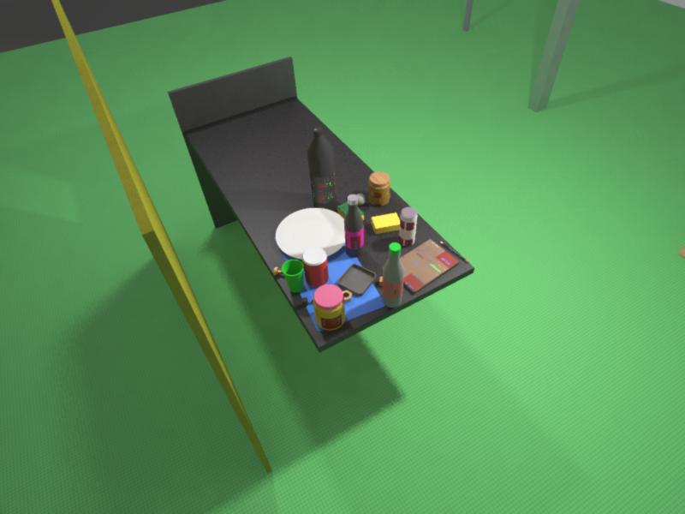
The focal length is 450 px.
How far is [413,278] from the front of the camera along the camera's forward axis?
139.7cm

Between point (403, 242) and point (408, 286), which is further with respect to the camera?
point (403, 242)

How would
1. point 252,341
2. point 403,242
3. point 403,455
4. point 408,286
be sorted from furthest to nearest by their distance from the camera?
point 252,341 > point 403,455 > point 403,242 > point 408,286

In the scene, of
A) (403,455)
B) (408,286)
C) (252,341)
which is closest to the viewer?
(408,286)

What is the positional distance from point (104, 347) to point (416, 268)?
1.468m

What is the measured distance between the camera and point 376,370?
188.2cm

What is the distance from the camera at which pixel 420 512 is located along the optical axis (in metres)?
1.522

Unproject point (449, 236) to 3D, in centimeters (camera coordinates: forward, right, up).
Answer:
(238.1, 56.5, 10.6)

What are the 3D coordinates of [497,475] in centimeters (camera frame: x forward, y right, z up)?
(159.1, 54.6, -76.6)

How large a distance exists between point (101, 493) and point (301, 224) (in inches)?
46.87

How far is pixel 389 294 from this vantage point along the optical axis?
4.264ft

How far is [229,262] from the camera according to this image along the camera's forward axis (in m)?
2.328

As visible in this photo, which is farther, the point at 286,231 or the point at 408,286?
the point at 286,231

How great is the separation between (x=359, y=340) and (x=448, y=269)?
27.60 inches

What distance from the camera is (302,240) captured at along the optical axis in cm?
154.3

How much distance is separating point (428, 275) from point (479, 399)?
2.245 ft

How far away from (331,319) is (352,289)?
0.154 m

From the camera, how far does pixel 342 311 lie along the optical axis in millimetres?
1266

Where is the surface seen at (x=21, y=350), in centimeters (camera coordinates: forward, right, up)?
(202.4, -143.4, -41.9)

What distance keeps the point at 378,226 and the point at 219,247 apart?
1171 mm

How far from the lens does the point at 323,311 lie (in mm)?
1232

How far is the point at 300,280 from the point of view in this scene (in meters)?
1.357
